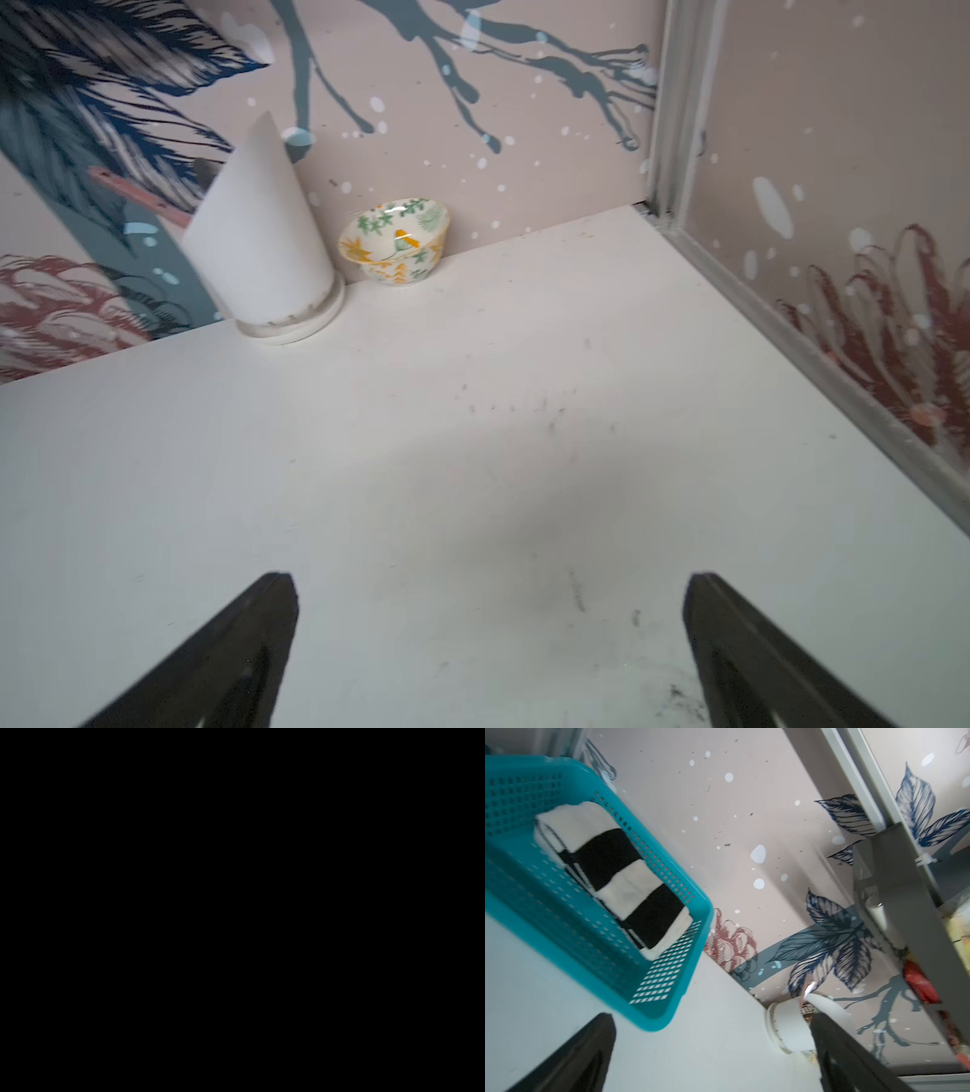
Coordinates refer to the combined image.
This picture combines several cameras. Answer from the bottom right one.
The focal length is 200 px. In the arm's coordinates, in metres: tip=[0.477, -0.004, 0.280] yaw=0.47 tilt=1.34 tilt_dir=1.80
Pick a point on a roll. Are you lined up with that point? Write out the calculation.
Roll: at (612, 876)
Where the gripper would land if lowered straight down: (548, 1076)
Offset right in the image ≈ -0.047 m, ignoring height (the point only appears right of the landing spot because of the viewpoint)
Offset up in the image ≈ 0.210 m
Image right, in the arm's axes = (cos(yaw), sin(yaw)) = (cos(0.47), sin(0.47)) = (0.892, 0.453)
Image up, in the arm's axes = (-sin(yaw), cos(yaw)) = (-0.453, 0.892)
Move = offset right × image right + offset up × image up = -0.047 × (0.892, 0.453) + 0.210 × (-0.453, 0.892) = (-0.137, 0.166) m
Target = tip + move = (0.477, -0.004) + (-0.137, 0.166) = (0.340, 0.162) m
Length of the move = √((-0.137)² + 0.166²) = 0.215 m
Lined up (within 0.02 m)? 0.215 ≥ 0.02, so no
